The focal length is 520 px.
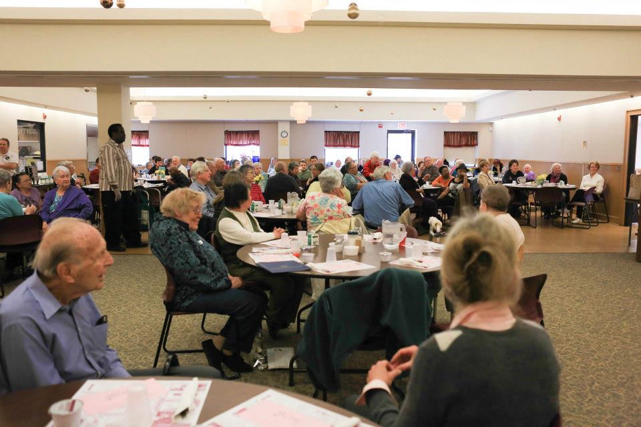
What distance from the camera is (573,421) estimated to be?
3.08 meters

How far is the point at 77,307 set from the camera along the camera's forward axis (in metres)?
1.95

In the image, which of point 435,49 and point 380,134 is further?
point 380,134

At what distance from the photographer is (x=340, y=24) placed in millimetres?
7547

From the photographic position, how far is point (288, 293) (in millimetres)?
4199

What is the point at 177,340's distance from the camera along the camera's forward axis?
14.4ft

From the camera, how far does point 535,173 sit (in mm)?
15672

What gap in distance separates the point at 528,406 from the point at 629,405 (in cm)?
252

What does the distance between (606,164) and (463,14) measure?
22.0 ft

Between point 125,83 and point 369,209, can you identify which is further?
point 125,83

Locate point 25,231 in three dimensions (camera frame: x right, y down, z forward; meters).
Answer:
(-3.28, 0.20, 5.79)

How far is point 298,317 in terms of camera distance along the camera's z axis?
4.53m

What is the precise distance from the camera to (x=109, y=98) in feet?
28.7

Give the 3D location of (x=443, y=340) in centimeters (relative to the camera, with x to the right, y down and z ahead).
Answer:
(31, 32, 132)

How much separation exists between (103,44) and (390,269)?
21.7ft

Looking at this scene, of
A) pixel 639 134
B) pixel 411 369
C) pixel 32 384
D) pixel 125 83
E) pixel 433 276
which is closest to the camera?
pixel 411 369

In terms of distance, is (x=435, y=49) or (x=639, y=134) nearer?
(x=435, y=49)

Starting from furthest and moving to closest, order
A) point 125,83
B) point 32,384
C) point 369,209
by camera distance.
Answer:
point 125,83 > point 369,209 > point 32,384

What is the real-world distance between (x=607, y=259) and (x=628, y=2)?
13.1 feet

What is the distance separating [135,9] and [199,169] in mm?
2651

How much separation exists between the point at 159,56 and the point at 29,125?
8.79 m

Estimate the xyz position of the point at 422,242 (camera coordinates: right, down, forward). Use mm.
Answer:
(828, 236, 4242)

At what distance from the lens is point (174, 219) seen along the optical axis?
3.49 m
